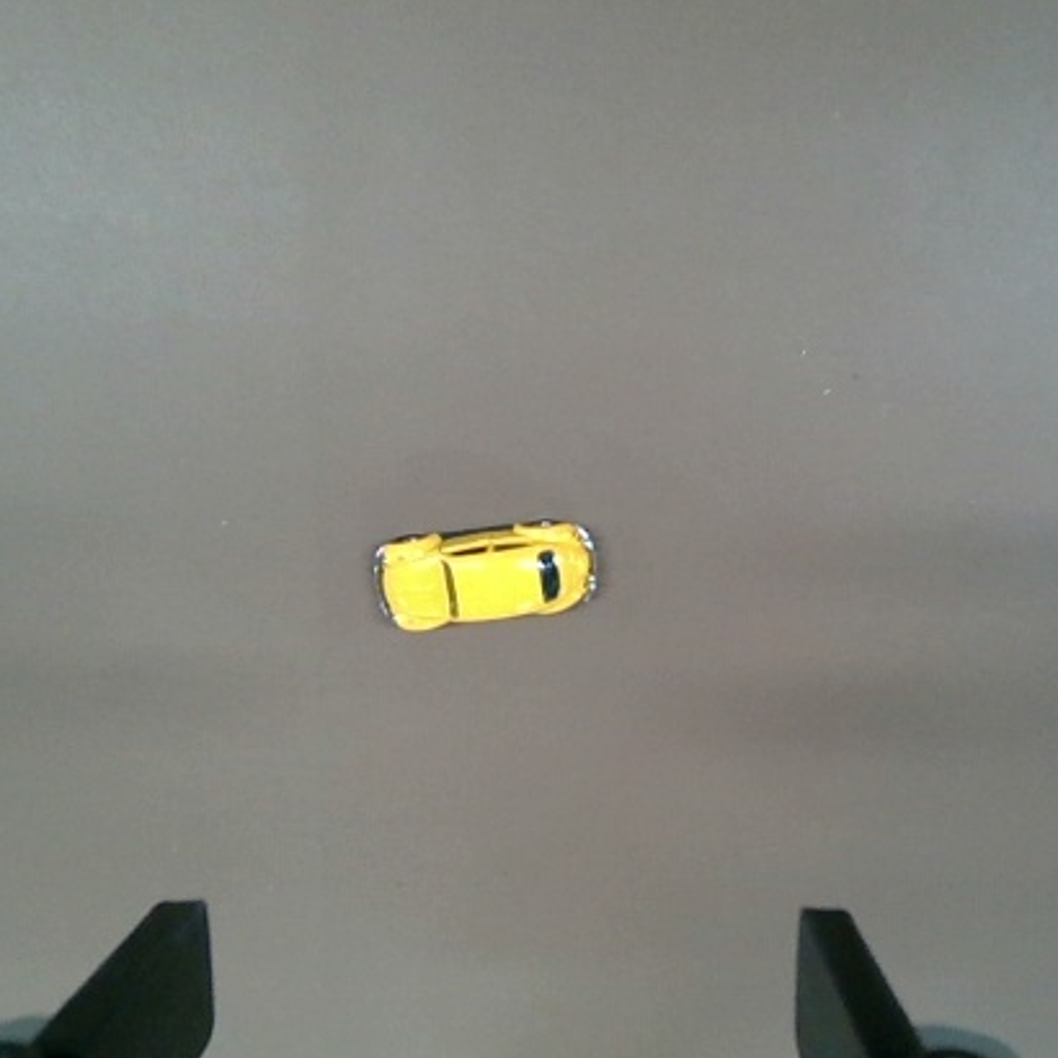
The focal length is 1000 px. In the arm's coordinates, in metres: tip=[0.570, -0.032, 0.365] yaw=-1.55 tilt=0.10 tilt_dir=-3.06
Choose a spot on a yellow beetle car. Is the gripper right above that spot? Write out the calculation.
Yellow beetle car: pixel (512, 568)
Where the gripper would land: (546, 543)
Offset right in the picture ≈ -0.017 m
Offset up in the picture ≈ -0.012 m
Picture right, in the arm's axes = (cos(yaw), sin(yaw)) = (cos(-1.55), sin(-1.55)) = (0.021, -1.000)
Picture up, in the arm's axes = (-sin(yaw), cos(yaw)) = (1.000, 0.021)
Move = offset right · picture right + offset up · picture up = -0.017 · (0.021, -1.000) + (-0.012) · (1.000, 0.021) = (-0.012, 0.017) m
New position = tip + move = (0.570, -0.032) + (-0.012, 0.017) = (0.558, -0.015) m
Length of the move = √((-0.012)² + 0.017²) = 0.021 m
Lined up (within 0.02 m)? 0.021 ≥ 0.02, so no
